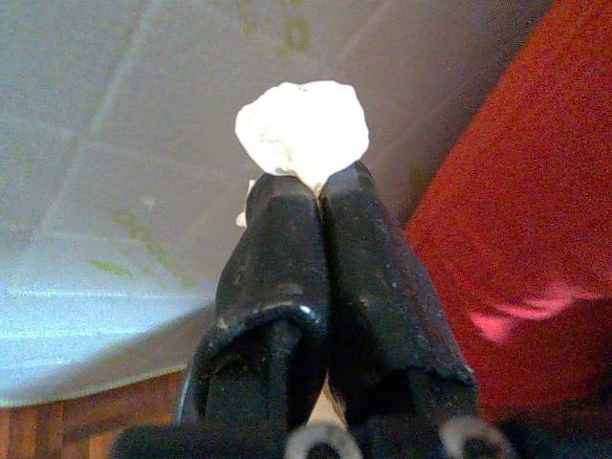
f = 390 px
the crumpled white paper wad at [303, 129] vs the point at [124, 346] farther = point at [124, 346]
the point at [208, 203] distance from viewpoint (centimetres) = 30.2
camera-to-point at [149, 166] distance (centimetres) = 24.9
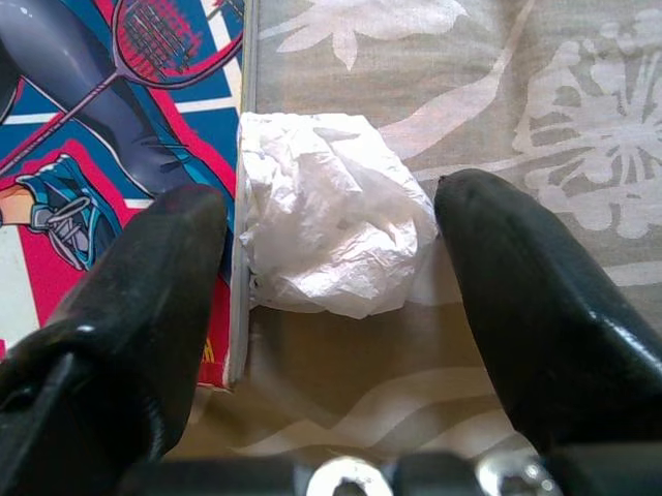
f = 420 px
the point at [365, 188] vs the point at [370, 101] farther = point at [370, 101]
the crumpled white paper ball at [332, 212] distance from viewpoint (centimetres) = 9.0
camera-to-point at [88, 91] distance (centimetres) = 11.6
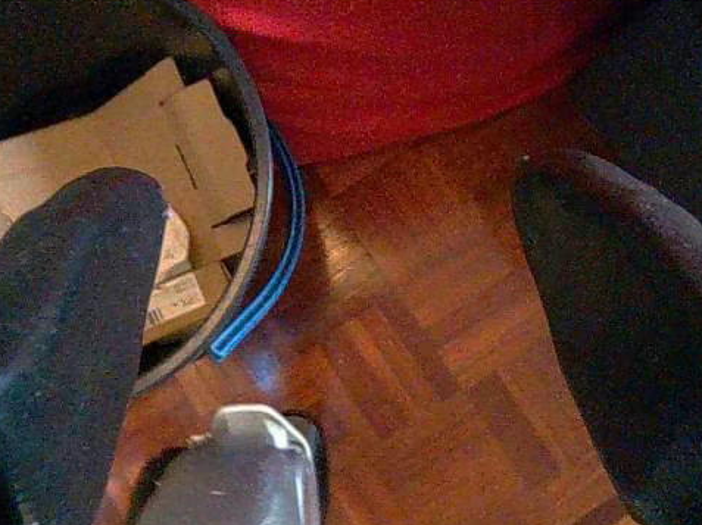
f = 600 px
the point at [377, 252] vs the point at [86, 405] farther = point at [377, 252]
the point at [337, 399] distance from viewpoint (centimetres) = 61.2
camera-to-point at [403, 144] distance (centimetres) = 62.6
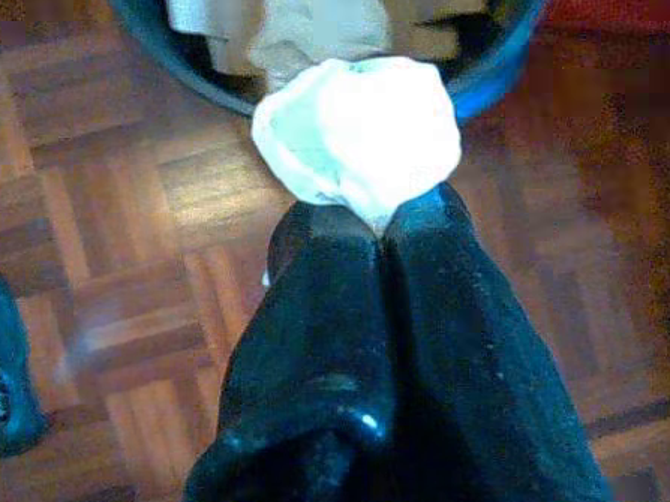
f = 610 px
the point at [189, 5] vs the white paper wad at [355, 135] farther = point at [189, 5]
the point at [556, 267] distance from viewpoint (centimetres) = 66.1
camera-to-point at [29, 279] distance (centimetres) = 64.8
